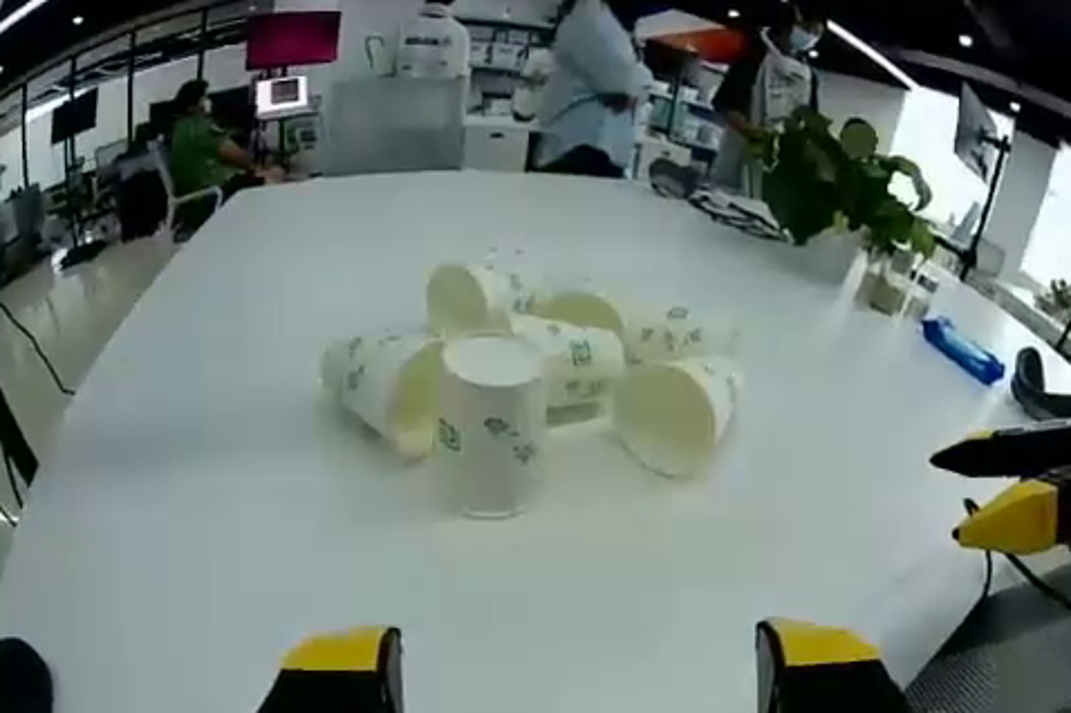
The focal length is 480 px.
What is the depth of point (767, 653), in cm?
9.3
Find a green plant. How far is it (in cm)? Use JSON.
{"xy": [825, 184], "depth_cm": 64.2}
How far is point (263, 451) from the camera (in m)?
0.264
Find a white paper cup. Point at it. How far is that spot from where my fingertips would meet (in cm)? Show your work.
Where the fingertips would meet: pixel (566, 595), depth ≈ 12.4 cm
White paper cup: pixel (581, 359), depth ≈ 31.0 cm
Forward = object depth − fingertip depth = 31.0 − 12.4 = 18.6 cm
Right of the fingertips ≈ 0.6 cm
Down from the fingertips ≈ -8.5 cm
Distance = √(forward² + right² + down²) = √(18.6² + 0.6² + (-8.5)²) = 20.5 cm
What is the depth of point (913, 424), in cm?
41.7
